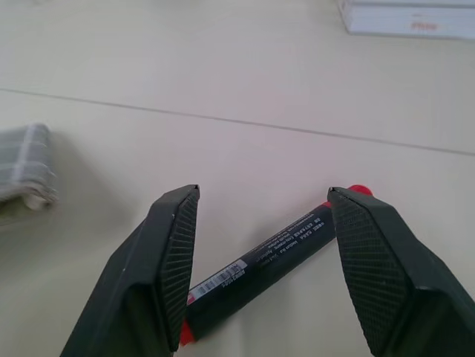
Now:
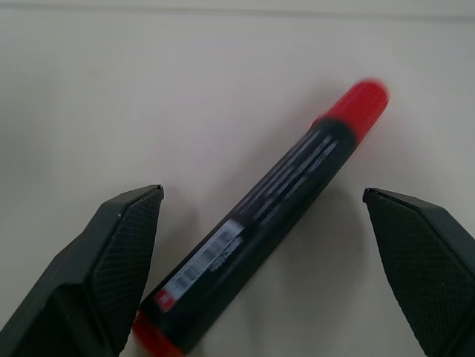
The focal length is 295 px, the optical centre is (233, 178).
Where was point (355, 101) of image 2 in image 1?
hidden
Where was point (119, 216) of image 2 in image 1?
on the gripper
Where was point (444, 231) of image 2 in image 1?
on the gripper
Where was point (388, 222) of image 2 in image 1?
on the gripper
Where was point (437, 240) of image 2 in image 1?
on the gripper
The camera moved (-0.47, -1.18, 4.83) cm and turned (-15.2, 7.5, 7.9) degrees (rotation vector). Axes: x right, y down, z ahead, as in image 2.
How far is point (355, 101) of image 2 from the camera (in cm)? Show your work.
Same point in image 1: hidden, so can't triangulate
Estimated depth: about 10.9 cm
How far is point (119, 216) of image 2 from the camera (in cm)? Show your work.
Same point in image 1: it moves with the camera, so can't triangulate
Estimated depth: about 6.8 cm
